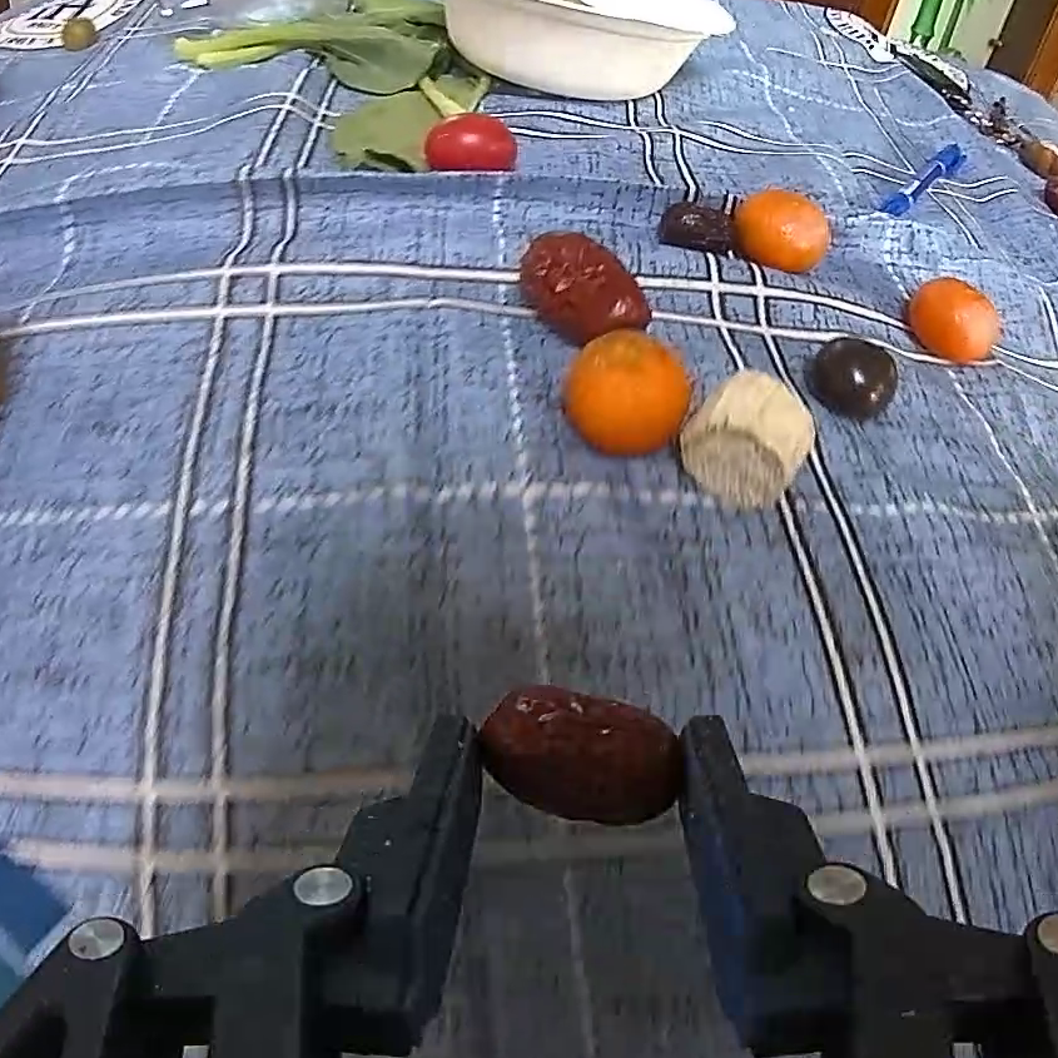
1. Suppose the image is cut in two down the middle and only the right piece is saved. Is the dark round fruit seen at (x=854, y=377) in the saved piece?
Yes
2. Which way does the tomato seen at (x=468, y=142) slide in the picture if it's pulled toward the dark round fruit seen at (x=854, y=377), left or right?
Right
3. Suppose the pale cork-like block seen at (x=748, y=440) is pushed on its left side, camera view. Does it slide toward the tomato seen at (x=468, y=142)?
No
4. Is it false that the small dark date seen at (x=698, y=227) sits right of the photo's centre?
No
5. From which side of the photo should a sideways-moving cover start so that the pale cork-like block seen at (x=748, y=440) stays visible longer than the large red date seen at (x=585, y=286), right or left?
Left
